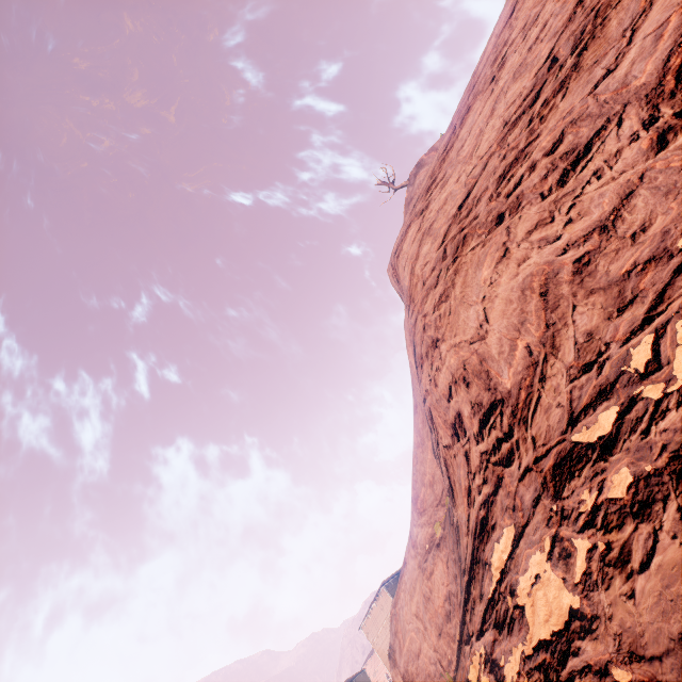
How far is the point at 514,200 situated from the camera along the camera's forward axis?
4414mm

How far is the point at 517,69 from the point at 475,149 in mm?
1439

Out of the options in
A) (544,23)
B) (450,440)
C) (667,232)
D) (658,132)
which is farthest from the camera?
(544,23)

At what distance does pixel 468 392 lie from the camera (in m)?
4.75

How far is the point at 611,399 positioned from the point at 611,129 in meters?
2.63

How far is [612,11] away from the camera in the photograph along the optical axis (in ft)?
13.0

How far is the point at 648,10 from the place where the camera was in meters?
3.25

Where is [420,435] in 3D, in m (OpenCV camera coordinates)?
(4.55, 5.41, 19.56)

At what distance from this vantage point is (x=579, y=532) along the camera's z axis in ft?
6.64

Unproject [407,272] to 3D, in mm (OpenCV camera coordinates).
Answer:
(1688, -1742, 8641)

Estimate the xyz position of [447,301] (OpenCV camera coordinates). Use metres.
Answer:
(1.76, -0.66, 5.64)

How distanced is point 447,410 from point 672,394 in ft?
12.4

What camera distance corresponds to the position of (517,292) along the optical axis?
156 inches

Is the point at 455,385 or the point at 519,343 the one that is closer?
the point at 519,343

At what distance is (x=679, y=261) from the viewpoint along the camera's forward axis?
216cm

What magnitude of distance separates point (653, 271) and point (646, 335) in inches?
20.9

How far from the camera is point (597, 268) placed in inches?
118

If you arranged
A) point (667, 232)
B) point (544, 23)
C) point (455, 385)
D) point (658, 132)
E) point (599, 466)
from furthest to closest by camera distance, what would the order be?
point (544, 23) → point (455, 385) → point (658, 132) → point (667, 232) → point (599, 466)

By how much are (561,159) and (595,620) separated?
13.5 feet

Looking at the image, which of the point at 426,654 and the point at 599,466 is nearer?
the point at 599,466

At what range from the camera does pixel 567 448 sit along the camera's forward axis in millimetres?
2537

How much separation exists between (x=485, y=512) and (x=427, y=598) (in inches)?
581
